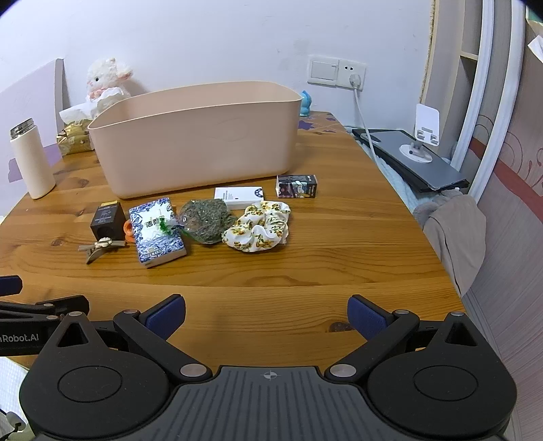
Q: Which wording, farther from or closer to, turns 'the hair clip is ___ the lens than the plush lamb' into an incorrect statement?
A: Farther from
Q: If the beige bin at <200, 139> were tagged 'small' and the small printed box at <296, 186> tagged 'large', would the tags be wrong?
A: Yes
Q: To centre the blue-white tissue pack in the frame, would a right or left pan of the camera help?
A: Left
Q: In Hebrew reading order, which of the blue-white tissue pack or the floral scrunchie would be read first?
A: The floral scrunchie
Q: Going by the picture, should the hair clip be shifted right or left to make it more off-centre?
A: Left
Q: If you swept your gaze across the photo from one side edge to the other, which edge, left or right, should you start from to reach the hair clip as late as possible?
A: Right
